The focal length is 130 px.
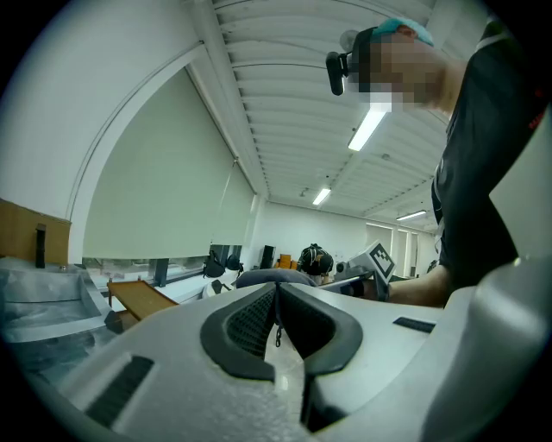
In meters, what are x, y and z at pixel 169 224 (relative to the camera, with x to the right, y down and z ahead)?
(-1.108, 0.067, 1.158)

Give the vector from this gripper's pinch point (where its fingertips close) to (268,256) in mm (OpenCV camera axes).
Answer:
(-213, 1265, 4172)

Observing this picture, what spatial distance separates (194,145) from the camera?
1299mm

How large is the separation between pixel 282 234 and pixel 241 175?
255.0 cm

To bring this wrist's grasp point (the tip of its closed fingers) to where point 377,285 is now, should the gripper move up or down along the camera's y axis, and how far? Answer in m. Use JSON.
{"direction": "down", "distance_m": 0.050}

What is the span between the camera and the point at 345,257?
14.231 feet

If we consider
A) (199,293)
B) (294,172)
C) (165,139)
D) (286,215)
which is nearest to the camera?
(165,139)

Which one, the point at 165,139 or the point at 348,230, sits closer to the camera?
the point at 165,139

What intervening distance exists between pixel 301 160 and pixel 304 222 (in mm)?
2591

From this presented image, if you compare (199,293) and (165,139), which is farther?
(199,293)

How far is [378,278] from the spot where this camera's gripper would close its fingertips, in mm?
171

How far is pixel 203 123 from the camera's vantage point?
1.32 m

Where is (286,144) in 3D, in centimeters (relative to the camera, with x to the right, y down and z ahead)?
(22.9, -139.5, 229.4)

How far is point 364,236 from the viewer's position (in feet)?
14.94

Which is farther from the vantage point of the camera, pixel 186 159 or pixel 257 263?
pixel 257 263

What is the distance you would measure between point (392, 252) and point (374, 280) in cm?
646.9

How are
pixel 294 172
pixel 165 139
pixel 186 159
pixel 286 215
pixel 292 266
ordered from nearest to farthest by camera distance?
1. pixel 165 139
2. pixel 186 159
3. pixel 294 172
4. pixel 292 266
5. pixel 286 215

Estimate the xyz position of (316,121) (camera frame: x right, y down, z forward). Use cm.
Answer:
(61.1, -142.9, 162.9)

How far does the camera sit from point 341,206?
4477 mm

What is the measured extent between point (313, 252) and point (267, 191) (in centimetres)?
328.0

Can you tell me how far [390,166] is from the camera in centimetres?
199.2

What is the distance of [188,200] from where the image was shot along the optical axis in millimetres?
1406

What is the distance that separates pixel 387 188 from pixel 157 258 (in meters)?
4.54

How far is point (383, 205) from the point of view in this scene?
3499 millimetres

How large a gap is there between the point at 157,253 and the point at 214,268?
1.12m

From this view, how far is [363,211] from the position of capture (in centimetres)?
450.0

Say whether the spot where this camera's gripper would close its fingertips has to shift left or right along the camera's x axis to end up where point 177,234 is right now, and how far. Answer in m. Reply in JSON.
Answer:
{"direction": "left", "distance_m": 1.120}
